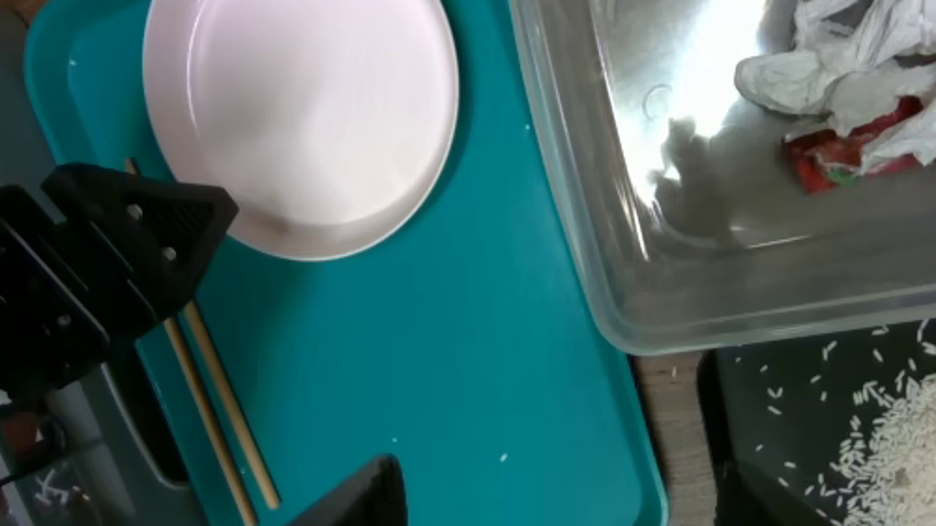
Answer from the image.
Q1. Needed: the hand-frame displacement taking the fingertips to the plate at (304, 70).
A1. 5.5 inches to the left, 1.3 inches up and 10.7 inches forward from the fingertips.

